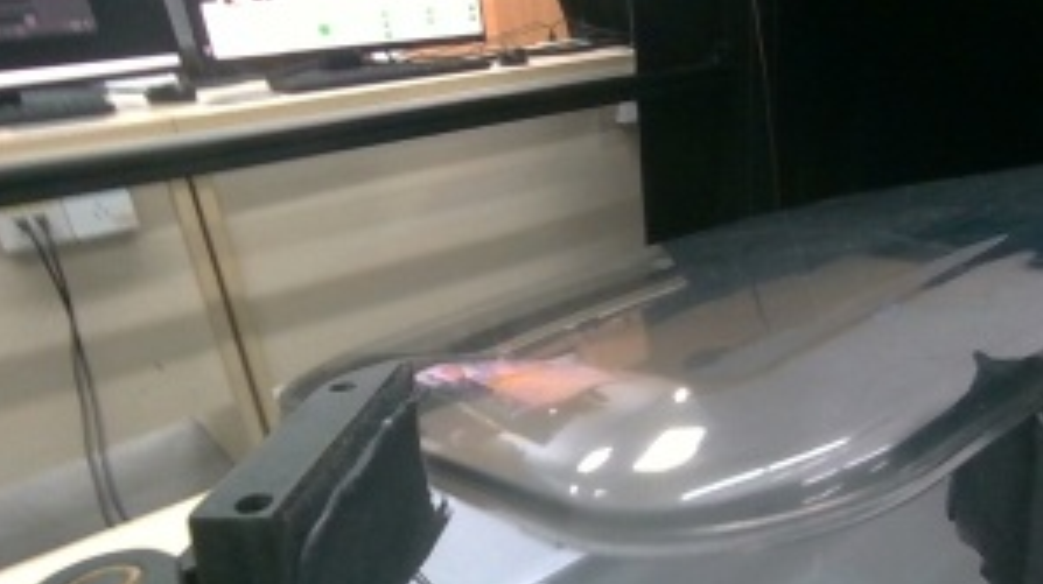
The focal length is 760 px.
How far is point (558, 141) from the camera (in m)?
1.624
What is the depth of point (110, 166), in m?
0.830
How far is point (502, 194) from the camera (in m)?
1.587
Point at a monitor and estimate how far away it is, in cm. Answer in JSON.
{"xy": [316, 5], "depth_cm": 152.0}
